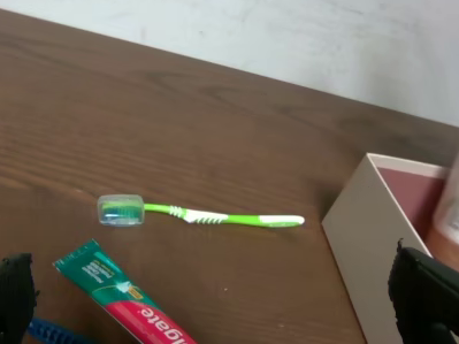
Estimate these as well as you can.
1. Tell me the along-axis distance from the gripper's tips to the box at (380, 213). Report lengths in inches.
Roughly 6 in
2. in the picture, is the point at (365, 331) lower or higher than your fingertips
Lower
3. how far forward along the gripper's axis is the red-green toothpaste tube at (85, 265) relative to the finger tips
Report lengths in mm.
Roughly 122 mm
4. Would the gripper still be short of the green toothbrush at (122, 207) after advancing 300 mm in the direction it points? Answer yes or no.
No
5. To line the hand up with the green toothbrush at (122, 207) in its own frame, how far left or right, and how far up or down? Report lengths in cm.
7 cm to the left, then 11 cm down
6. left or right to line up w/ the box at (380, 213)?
Right
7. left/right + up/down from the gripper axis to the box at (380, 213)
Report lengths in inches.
5 in to the right, then 4 in down
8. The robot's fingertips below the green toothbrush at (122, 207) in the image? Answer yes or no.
Yes
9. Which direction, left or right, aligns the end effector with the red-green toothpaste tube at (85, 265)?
Left
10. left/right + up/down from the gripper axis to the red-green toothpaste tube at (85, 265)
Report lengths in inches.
3 in to the left, then 5 in down
